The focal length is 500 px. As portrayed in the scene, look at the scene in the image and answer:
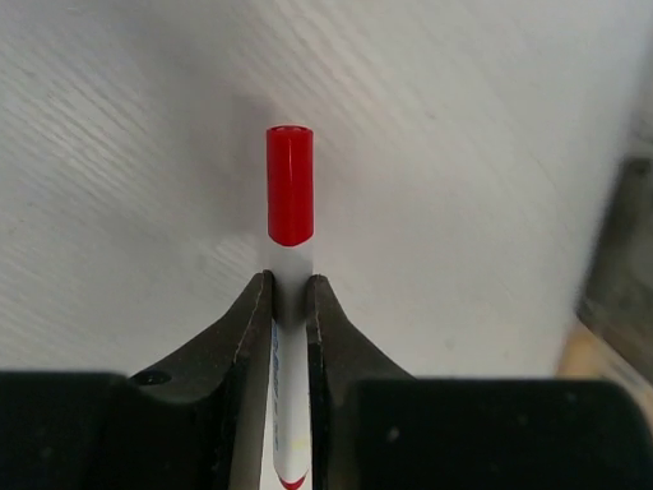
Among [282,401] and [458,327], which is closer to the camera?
[282,401]

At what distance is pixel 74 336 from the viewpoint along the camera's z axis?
0.170 metres

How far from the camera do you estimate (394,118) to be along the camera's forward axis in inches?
6.38

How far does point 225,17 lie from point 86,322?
11.0 centimetres

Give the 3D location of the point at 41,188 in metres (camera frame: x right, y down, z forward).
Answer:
(-0.085, -0.017, 0.145)

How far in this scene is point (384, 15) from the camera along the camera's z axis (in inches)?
5.78

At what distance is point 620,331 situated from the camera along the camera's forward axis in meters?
0.193

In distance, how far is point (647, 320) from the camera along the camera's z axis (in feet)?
0.589

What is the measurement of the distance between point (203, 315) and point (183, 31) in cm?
9.5

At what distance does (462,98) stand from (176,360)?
127 millimetres

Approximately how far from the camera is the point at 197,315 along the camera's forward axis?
0.584ft

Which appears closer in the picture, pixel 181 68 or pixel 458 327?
pixel 181 68

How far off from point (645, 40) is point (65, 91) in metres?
0.188

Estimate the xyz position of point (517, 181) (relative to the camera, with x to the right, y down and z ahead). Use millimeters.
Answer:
(70, -23, 185)

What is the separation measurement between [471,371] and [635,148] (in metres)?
0.112

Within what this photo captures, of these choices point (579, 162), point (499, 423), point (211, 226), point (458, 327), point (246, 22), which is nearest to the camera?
point (499, 423)

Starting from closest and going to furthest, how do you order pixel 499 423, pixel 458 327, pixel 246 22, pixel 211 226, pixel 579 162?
pixel 499 423 < pixel 246 22 < pixel 211 226 < pixel 579 162 < pixel 458 327

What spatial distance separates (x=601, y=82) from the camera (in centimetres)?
17.5

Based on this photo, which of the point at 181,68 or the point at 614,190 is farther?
the point at 614,190

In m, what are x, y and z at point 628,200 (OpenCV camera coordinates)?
(0.112, -0.016, 0.186)

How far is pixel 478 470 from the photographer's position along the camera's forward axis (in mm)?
31

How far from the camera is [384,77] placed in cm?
15.5

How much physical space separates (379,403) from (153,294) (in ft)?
0.491
